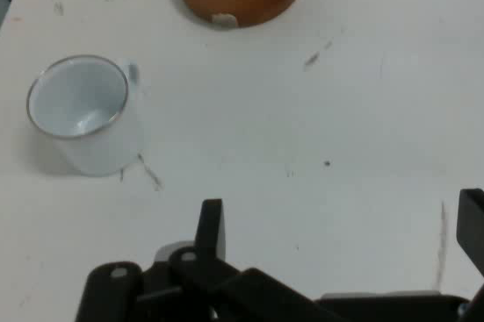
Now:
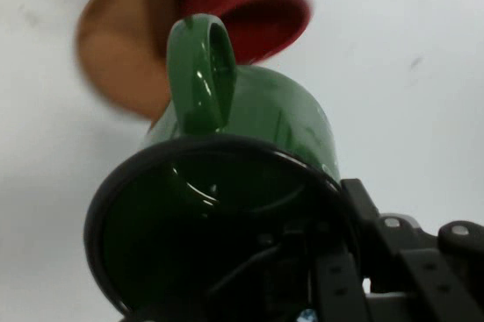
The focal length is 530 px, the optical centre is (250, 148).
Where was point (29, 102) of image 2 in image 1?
[149, 37]
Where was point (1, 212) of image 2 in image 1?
[149, 108]
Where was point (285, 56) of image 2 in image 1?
out of view
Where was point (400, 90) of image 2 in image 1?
out of view
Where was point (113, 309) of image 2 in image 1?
[254, 150]
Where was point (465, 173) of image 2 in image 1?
out of view
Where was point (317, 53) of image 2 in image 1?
out of view
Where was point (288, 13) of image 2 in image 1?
out of view
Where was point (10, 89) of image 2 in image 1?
[133, 33]
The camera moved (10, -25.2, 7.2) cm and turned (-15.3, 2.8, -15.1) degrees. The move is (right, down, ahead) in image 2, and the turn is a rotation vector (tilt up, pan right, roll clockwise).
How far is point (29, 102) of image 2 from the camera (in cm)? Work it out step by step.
Same point in image 1: (149, 37)
Lens distortion: small
Without the rotation = (149, 37) rotated by (15.3, -2.8, 15.1) degrees = (166, -154)
Disparity in y = -154 − 102 = -256 px
Pixels from centre = -154 − 148 = -302 px
Depth = (focal length × move down − pixels from centre × move ahead) / disparity = (530 × (-25.2) − (-302) × 7.2) / (-256) = (-13356 − (-2174.4)) / (-256) = -11181.6 / (-256) = 43.7 cm
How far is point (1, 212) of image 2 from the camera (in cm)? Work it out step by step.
Same point in image 1: (149, 108)
Lens distortion: small
Without the rotation = (149, 108) rotated by (15.3, -2.8, 15.1) degrees = (149, -72)
Disparity in y = -72 − 212 = -284 px
Pixels from centre = -72 − 148 = -220 px
Depth = (focal length × move down − pixels from centre × move ahead) / disparity = (530 × (-25.2) − (-220) × 7.2) / (-284) = (-13356 − (-1584)) / (-284) = -11772 / (-284) = 41.5 cm
